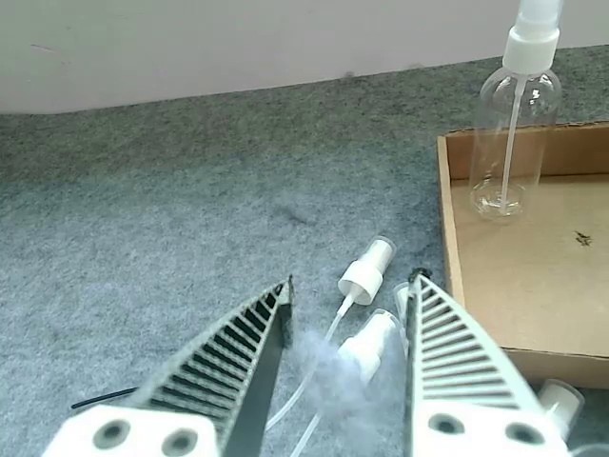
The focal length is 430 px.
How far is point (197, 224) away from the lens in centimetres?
33.6

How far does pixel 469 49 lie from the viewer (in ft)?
1.326

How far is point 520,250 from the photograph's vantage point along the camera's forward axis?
26.4cm

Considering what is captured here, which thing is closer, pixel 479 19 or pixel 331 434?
pixel 331 434

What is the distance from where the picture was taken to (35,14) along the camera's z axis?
1.357 ft

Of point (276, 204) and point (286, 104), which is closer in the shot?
point (276, 204)

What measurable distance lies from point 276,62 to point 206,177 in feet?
0.483

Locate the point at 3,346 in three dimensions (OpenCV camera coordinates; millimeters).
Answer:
(-205, 80, 292)

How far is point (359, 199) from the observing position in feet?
1.050

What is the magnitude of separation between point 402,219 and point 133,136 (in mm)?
290

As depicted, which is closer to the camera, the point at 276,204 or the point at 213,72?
the point at 276,204

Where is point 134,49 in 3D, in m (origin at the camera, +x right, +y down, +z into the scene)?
(-0.170, -0.180, 0.433)

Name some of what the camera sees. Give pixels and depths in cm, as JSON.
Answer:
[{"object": "capped bottle", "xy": [514, 105], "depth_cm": 22.6}]

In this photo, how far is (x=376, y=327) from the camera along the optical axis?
235 mm

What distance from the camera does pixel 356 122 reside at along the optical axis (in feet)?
1.254

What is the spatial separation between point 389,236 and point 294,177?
100mm

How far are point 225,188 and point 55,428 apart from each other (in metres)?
0.200

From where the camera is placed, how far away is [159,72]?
451 millimetres
